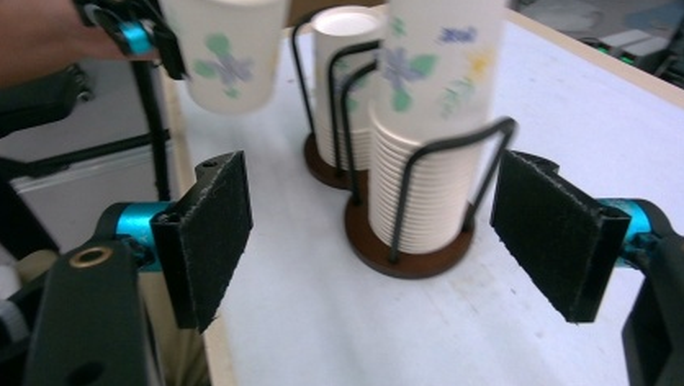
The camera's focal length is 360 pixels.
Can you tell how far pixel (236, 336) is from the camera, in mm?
248 millimeters
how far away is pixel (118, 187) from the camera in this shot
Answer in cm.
129.6 centimeters
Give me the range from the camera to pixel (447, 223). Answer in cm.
24.8 centimeters
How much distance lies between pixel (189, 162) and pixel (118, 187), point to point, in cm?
112.8 centimeters
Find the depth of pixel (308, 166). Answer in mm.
345 millimeters
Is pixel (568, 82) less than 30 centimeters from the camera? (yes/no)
no
